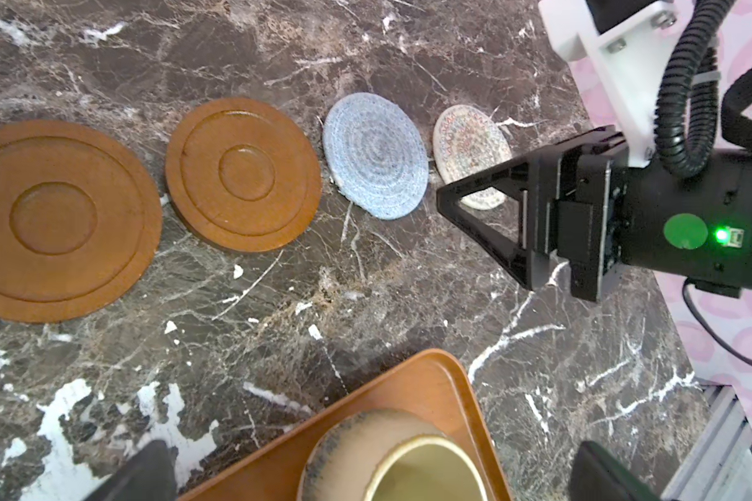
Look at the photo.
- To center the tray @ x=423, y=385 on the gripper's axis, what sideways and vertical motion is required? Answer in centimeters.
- Right by 4.6 centimetres / down by 16.7 centimetres
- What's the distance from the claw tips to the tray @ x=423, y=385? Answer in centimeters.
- Approximately 25.0 centimetres
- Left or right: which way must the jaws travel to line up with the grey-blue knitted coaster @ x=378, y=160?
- Right
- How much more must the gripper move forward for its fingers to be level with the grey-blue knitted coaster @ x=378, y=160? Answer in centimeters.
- Approximately 28.6 centimetres
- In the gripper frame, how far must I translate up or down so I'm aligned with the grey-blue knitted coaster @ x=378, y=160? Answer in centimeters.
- Down by 2.7 centimetres
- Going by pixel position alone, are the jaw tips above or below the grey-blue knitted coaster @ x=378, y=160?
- Below
